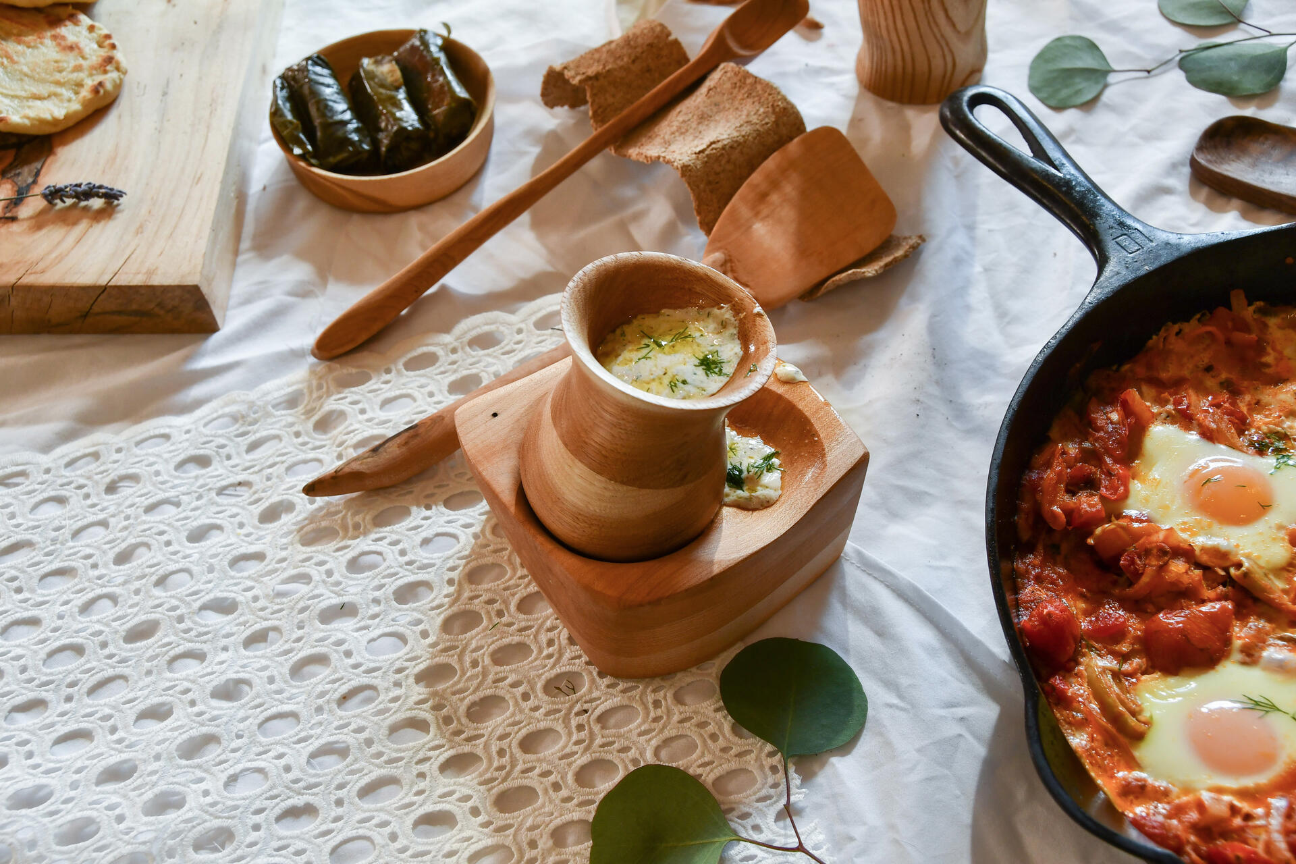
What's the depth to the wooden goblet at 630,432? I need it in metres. Approximately 0.402 m.
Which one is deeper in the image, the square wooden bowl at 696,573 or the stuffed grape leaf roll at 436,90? The stuffed grape leaf roll lies farther out.
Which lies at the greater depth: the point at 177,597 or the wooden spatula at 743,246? Farther: the wooden spatula at 743,246
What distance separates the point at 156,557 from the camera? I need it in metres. Its depth is about 0.526 m.
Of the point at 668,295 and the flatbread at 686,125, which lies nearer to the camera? The point at 668,295 is closest.
